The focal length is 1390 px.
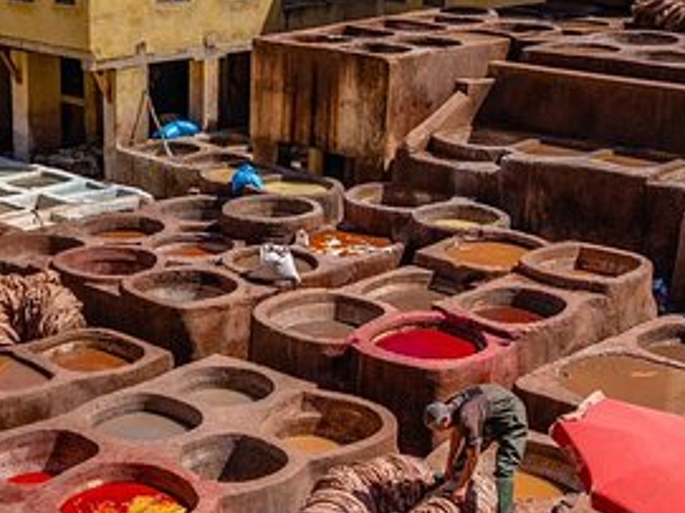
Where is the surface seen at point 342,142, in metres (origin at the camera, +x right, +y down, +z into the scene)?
(-0.03, -2.05, 25.56)

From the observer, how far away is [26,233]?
22.0 metres

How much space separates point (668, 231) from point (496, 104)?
553 centimetres

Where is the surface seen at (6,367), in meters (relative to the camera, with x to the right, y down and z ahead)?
(-4.23, 1.40, 17.21)

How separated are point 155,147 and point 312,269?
11.5 meters

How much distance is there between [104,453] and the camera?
14.5 metres

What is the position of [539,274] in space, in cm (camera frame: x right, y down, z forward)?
(259, 25, 1931)

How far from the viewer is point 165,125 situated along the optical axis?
31.5 metres

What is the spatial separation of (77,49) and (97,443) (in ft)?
56.6

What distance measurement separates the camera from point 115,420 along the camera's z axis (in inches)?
624

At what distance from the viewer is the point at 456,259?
67.6 feet

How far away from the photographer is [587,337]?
1822cm

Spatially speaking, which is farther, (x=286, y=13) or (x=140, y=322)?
(x=286, y=13)

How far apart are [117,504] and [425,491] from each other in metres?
3.05

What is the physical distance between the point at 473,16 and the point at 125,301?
14.8m

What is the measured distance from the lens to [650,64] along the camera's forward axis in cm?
2531

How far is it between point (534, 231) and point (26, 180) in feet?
38.4

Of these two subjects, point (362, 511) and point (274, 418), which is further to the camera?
point (274, 418)

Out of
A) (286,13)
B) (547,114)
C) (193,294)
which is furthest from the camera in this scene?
(286,13)

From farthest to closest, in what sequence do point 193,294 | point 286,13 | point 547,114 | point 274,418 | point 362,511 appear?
1. point 286,13
2. point 547,114
3. point 193,294
4. point 274,418
5. point 362,511

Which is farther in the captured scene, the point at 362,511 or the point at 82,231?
the point at 82,231

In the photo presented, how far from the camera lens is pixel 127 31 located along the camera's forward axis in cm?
3068

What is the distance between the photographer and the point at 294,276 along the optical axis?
19398mm
